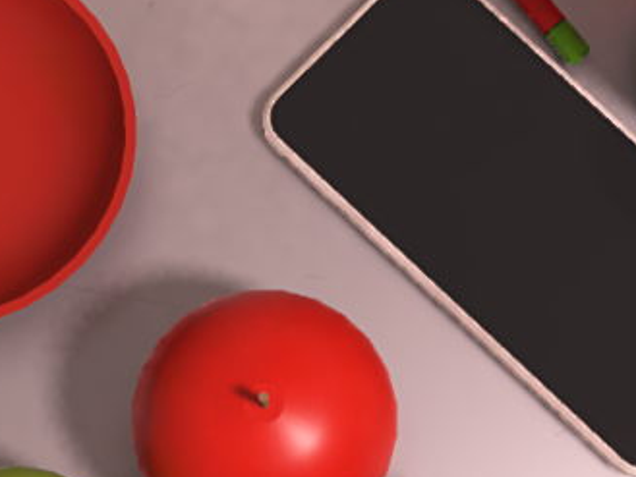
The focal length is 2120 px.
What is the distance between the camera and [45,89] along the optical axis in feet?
1.980

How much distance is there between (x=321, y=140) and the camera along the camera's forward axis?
0.599m

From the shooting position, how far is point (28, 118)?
60.3cm

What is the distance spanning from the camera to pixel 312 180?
59.8cm

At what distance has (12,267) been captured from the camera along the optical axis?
0.588 meters

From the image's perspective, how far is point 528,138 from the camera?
23.62 inches

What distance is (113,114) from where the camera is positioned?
0.589 meters

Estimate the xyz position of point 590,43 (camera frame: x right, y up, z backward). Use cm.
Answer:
(7.9, 5.7, -61.5)

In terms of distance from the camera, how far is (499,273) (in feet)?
1.939

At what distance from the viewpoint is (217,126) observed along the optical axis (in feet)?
1.994
